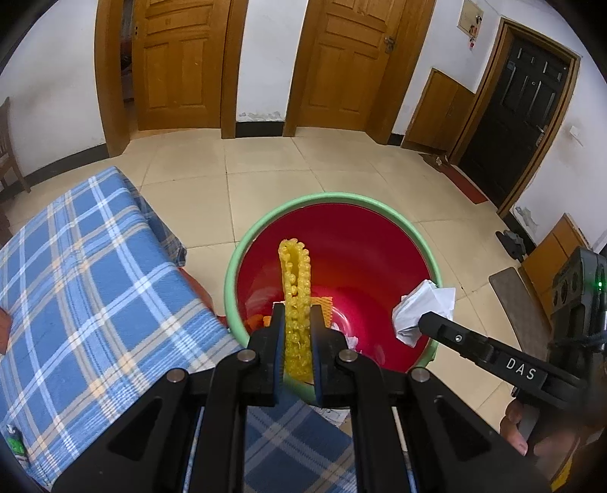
- real distance the spot at column 302, row 343 to the spot at column 488, row 317: 125.7 cm
- camera-to-spot at column 425, row 262 distance: 26.1 cm
- the spot at column 294, row 90 depth: 132.8 cm
- camera depth of the spot at column 243, row 214: 101.4 cm
- line length the spot at column 136, row 383 to the spot at column 439, row 214: 162.6 cm
- camera depth of the spot at column 302, row 343: 10.8 cm
